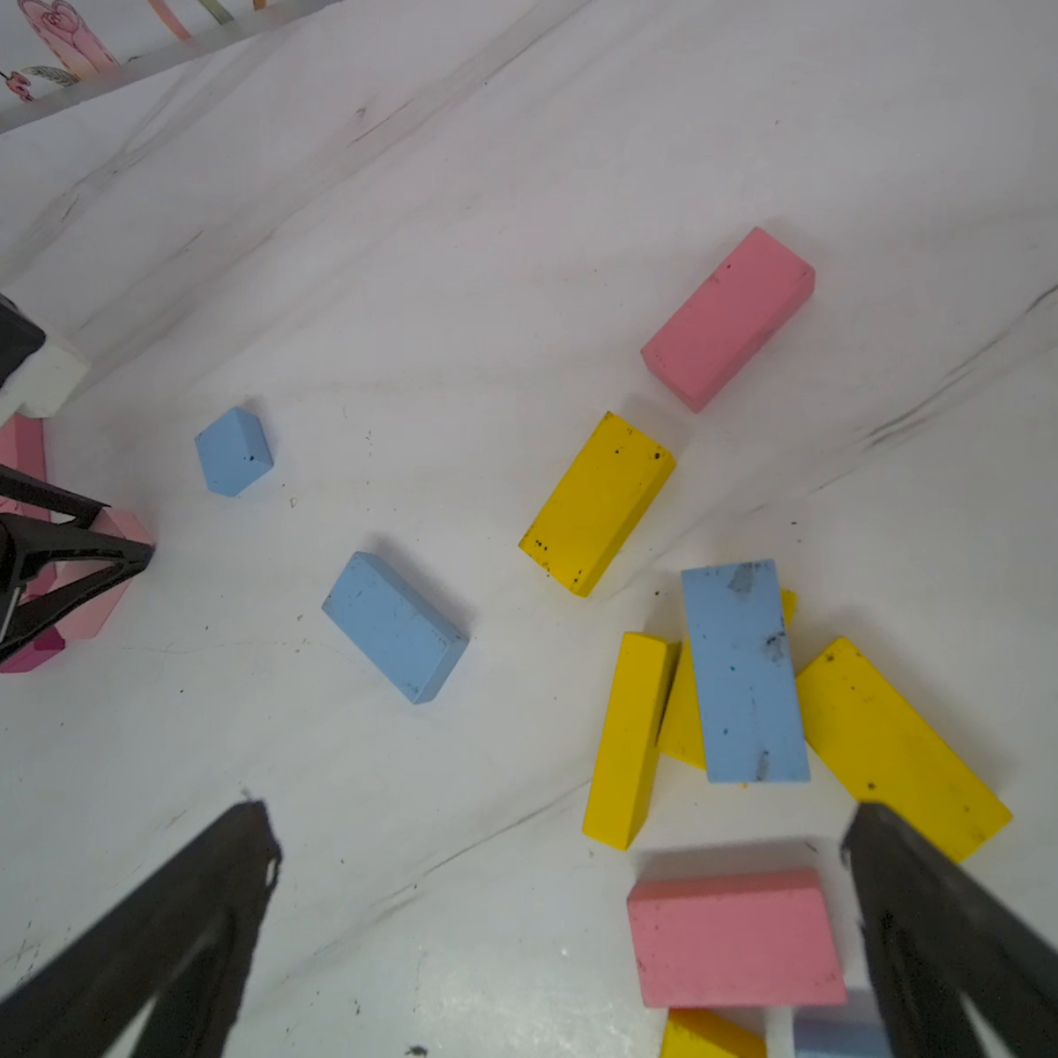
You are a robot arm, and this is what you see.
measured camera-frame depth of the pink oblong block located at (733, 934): 181 mm
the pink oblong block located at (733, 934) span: 59 mm
